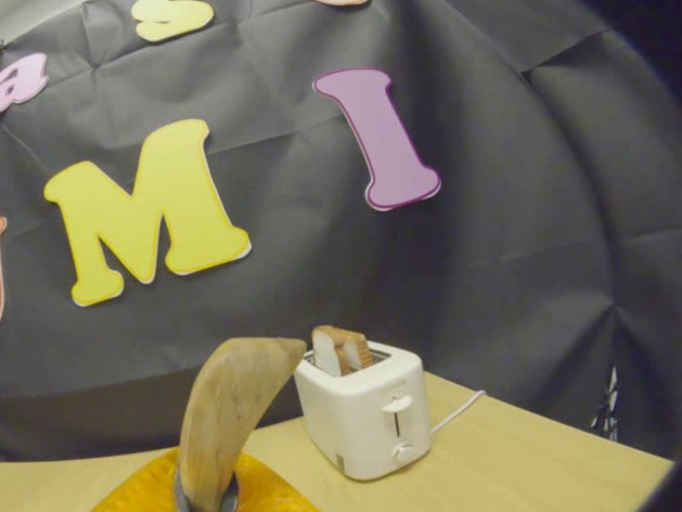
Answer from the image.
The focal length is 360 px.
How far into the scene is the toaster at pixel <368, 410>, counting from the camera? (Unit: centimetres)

37.0 centimetres

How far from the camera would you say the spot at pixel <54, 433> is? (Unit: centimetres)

46.3 centimetres

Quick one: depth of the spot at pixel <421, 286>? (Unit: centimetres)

63.6 centimetres

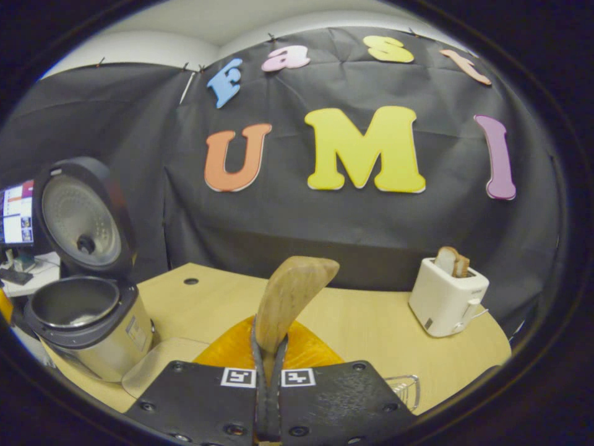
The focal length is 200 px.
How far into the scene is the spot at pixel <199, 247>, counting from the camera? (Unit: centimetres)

90.1 centimetres

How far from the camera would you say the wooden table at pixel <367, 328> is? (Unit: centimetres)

39.9 centimetres

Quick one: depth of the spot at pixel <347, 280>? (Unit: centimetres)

63.3 centimetres

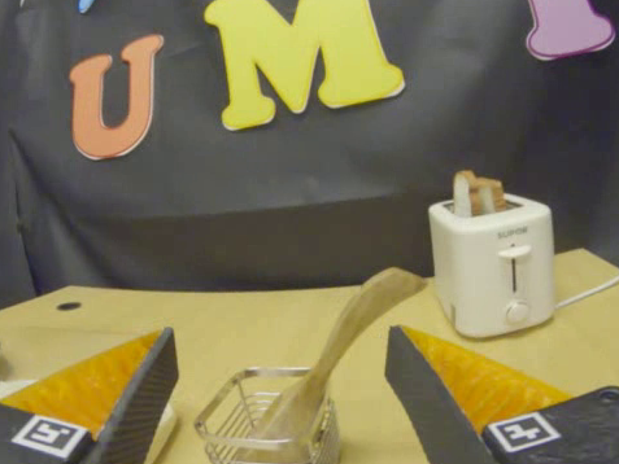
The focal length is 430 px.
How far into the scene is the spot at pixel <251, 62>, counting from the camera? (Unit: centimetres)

73.9 centimetres

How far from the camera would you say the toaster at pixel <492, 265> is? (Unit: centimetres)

45.0 centimetres

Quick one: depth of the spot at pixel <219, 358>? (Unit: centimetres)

55.2 centimetres

